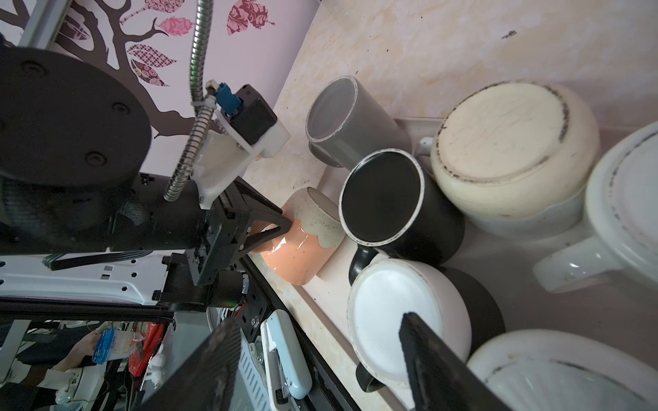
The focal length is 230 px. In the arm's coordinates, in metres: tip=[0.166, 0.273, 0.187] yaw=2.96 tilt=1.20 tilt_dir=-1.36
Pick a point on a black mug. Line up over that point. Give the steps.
Black mug: pixel (401, 220)
Spot straight below the gripper: (457, 338)
Error right in the image ≈ 0.013 m, after correcting for the viewing angle (in raw pixels, the point is left of the landing spot)
Error up in the image ≈ 0.067 m
Image right, in the arm's axes = (cos(yaw), sin(yaw)) = (cos(2.96), sin(2.96)) = (-0.984, 0.181)
Image up, in the arm's axes = (-sin(yaw), cos(yaw)) = (-0.181, -0.984)
Move = error right × image right + error up × image up = 0.013 × (-0.984, 0.181) + 0.067 × (-0.181, -0.984) = (-0.025, -0.064) m
Target = tip + move = (0.166, 0.273) + (-0.025, -0.064) = (0.141, 0.209) m
Length of the move = √((-0.025)² + (-0.064)²) = 0.069 m
Already lined up (within 0.02 m)? 0.069 ≥ 0.02, so no
